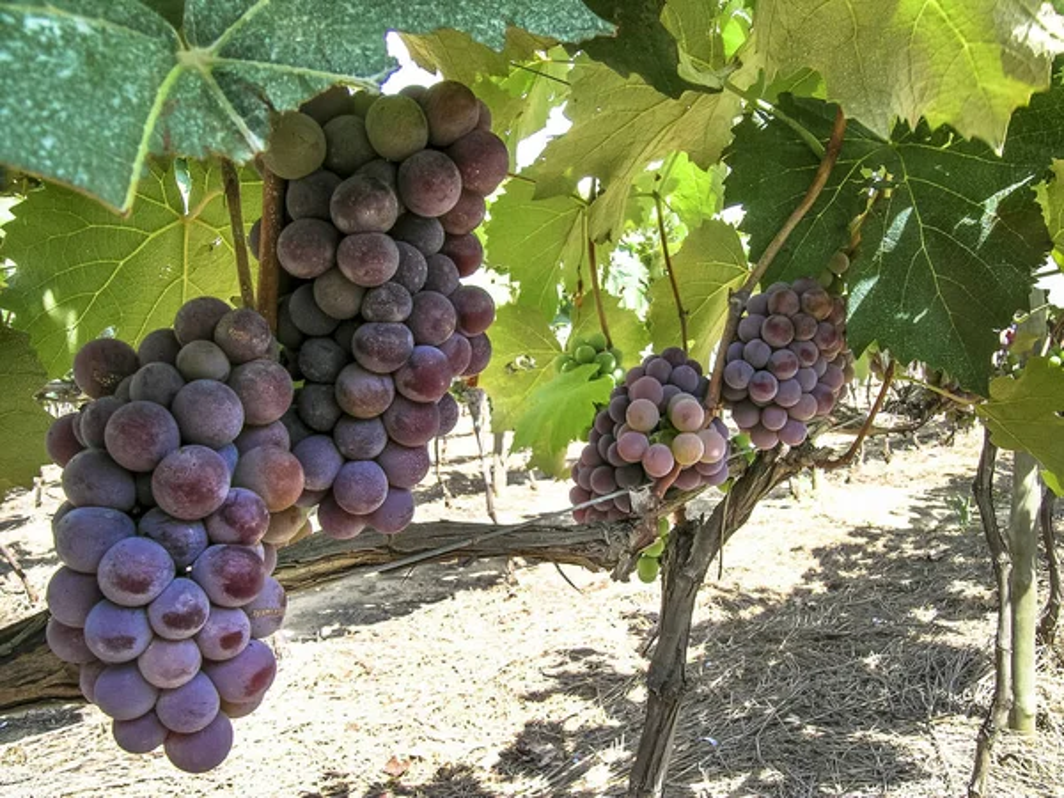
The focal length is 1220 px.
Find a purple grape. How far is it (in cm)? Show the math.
Location: (89, 536)
Opposite edges: (55, 552), (128, 516)
Apparent size = sqrt((128 - 55)**2 + (552 - 516)**2) = 81 px
Actual size ~ 2.5 cm
Distance = focal length * actual size / apparent size = 1220 * 2.5 / 81 = 37.7 cm
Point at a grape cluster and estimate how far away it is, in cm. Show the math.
Location: (174, 529)
Opposite edges: (167, 756), (188, 302)
Apparent size = sqrt((188 - 167)**2 + (756 - 302)**2) = 454 px
Actual size ~ 14.2 cm
Distance = focal length * actual size / apparent size = 1220 * 14.2 / 454 = 38.2 cm
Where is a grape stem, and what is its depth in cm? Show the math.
Location: (770, 258)
Opposite edges: (706, 406), (844, 116)
Apparent size = sqrt((844 - 706)**2 + (406 - 116)**2) = 321 px
Actual size ~ 17.5 cm
Distance = focal length * actual size / apparent size = 1220 * 17.5 / 321 = 66.5 cm
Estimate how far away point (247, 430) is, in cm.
40.2
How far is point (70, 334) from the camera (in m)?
0.575
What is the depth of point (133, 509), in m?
0.386
